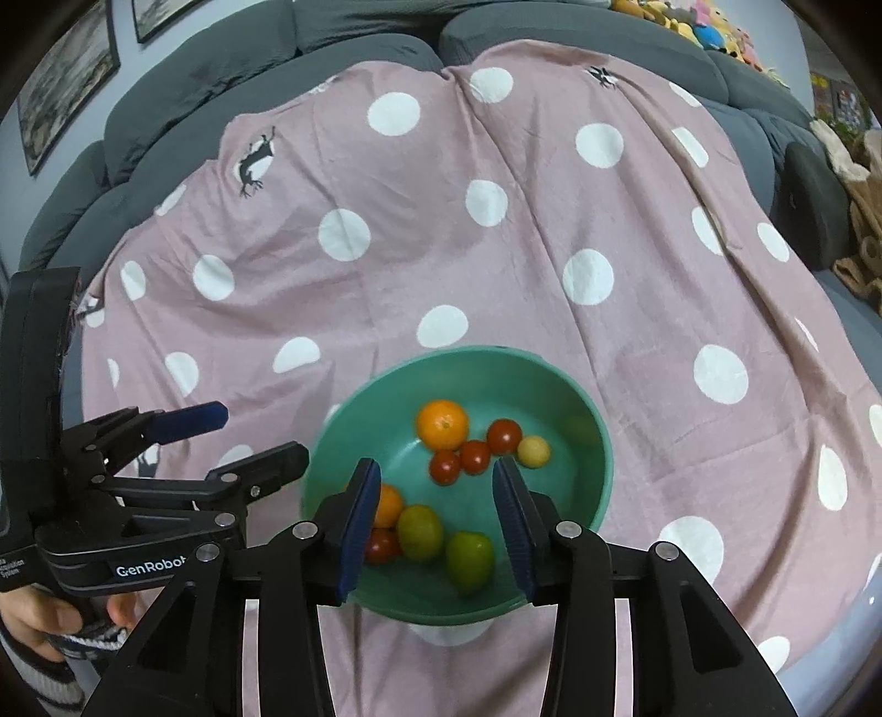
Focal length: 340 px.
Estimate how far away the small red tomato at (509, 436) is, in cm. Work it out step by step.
Actual size ~ 3.0 cm
Edge pixels: (486, 436), (522, 436)
Apparent size = 522 - 486 = 36 px
Depth = focal length * actual size / apparent size = 340 * 3.0 / 36 = 28.3 cm
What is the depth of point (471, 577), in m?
0.193
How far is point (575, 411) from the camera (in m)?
0.224
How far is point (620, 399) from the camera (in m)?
0.309
